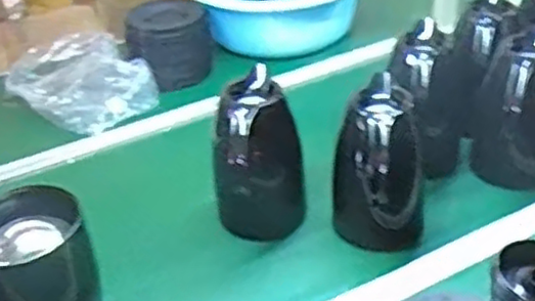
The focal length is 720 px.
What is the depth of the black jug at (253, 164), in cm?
95.8
